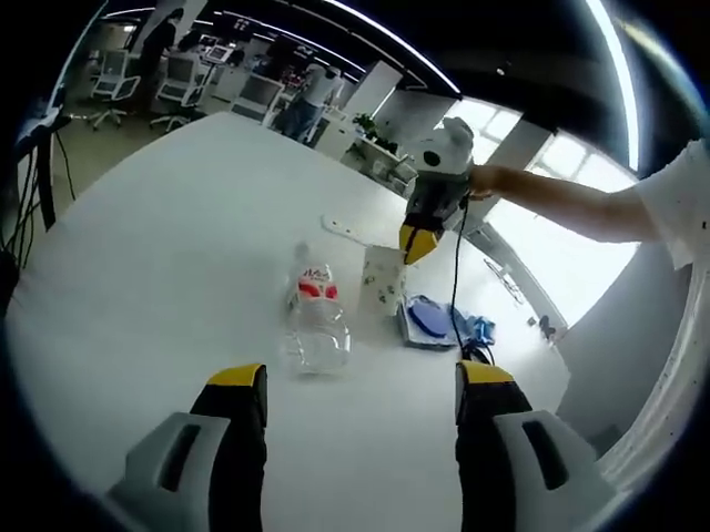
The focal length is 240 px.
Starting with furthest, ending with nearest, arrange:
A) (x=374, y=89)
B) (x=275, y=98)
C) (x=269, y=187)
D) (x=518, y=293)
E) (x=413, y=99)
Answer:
(x=413, y=99)
(x=374, y=89)
(x=275, y=98)
(x=518, y=293)
(x=269, y=187)

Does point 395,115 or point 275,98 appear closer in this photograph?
point 275,98

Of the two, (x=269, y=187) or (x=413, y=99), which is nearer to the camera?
(x=269, y=187)

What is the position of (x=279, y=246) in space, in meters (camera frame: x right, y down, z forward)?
(-0.124, -0.026, 0.339)

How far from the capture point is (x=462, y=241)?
52.28 inches

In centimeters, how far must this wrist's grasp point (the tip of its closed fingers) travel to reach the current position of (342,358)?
10.8

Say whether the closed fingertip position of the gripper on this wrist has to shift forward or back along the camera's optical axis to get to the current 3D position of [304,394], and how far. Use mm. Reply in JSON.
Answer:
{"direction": "forward", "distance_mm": 76}

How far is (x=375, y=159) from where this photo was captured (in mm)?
3382

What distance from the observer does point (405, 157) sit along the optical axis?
125.79 inches

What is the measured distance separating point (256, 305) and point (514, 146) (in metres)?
3.561

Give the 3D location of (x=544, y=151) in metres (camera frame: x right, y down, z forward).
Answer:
(2.382, -1.466, 2.069)

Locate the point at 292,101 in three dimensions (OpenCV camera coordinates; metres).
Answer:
(-0.783, -1.852, 2.109)

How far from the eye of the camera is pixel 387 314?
0.283 m

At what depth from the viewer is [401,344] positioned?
0.342m

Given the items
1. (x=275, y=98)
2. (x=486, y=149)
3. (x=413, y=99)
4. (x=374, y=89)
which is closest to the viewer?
(x=275, y=98)

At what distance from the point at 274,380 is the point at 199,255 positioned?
17.2cm

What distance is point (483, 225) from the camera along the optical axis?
268.0 cm

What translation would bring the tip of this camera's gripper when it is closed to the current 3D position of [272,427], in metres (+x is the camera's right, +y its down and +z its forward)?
(-0.075, 0.092, 0.032)

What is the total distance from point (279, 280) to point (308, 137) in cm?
289.2

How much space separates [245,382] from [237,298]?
178 mm

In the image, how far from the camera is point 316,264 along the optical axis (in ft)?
0.914

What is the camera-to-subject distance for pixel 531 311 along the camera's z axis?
137.5 centimetres

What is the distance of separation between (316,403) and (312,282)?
129 mm

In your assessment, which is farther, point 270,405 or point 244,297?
point 244,297

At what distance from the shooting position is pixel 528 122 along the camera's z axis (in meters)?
2.237

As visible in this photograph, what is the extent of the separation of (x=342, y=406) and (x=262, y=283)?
173 mm

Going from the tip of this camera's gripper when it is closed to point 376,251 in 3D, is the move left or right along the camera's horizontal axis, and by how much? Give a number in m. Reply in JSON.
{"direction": "right", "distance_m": 0.022}
